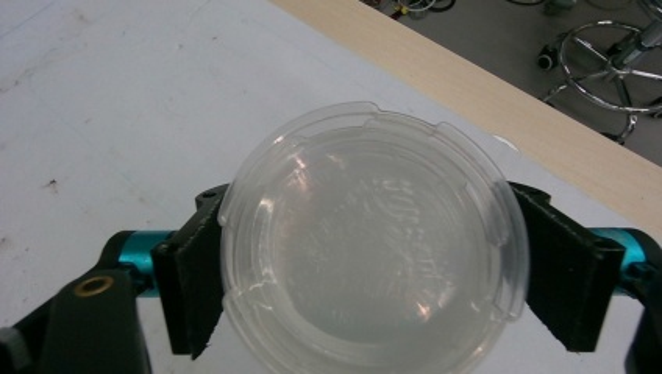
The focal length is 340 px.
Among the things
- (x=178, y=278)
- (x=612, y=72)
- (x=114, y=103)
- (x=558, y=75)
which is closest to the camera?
(x=178, y=278)

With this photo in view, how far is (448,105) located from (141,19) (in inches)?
11.93

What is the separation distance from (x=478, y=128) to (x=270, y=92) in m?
0.17

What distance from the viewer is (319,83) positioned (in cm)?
29.0

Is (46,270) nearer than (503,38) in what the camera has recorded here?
Yes

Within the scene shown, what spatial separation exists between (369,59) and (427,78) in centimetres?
5.7

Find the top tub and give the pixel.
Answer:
(367,250)

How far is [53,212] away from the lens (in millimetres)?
251

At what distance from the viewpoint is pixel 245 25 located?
1.044ft

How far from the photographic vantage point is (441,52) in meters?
0.33

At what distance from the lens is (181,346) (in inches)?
2.85

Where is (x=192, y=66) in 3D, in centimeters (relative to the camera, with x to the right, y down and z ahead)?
(-12.3, -10.7, 30.1)

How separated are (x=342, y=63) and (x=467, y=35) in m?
1.05

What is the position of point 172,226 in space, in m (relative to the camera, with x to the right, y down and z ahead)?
(-0.114, 0.029, 0.244)

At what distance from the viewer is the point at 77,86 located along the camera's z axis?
0.30 meters

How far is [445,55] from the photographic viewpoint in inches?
12.80

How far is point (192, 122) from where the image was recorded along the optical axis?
27.9 cm

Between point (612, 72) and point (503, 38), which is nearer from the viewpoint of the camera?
point (612, 72)
